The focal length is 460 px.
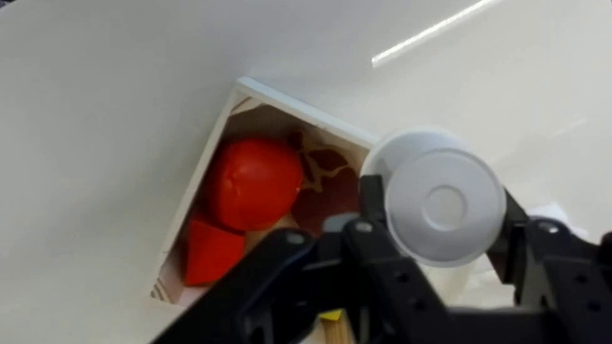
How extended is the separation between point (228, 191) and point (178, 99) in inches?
3.11

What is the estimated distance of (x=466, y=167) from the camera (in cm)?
13.9

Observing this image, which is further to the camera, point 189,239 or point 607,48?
point 607,48

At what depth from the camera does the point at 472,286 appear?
12.67 inches

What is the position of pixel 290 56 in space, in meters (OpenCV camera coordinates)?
(-0.010, -0.075, 0.298)

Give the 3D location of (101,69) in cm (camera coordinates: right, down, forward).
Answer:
(-12.6, -6.4, 29.4)

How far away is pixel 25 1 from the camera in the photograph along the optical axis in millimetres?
283

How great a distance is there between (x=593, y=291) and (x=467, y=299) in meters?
0.25

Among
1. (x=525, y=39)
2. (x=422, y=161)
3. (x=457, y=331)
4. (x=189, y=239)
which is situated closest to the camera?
(x=457, y=331)

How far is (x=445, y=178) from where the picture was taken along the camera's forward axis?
140 millimetres

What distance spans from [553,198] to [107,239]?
12.62 inches

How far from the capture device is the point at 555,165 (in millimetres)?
329

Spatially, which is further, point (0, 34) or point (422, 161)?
point (0, 34)

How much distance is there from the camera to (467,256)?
13.9 cm

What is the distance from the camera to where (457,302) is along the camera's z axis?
326 mm

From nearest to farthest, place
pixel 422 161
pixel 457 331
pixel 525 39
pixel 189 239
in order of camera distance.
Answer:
1. pixel 457 331
2. pixel 422 161
3. pixel 189 239
4. pixel 525 39

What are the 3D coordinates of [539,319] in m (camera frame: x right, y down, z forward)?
(0.047, 0.030, 0.091)

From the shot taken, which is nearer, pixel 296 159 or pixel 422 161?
pixel 422 161

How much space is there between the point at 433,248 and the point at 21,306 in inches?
12.01

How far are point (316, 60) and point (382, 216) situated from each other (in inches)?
7.37

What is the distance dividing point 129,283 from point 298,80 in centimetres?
18.2

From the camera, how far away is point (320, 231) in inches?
12.37

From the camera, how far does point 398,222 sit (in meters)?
0.14
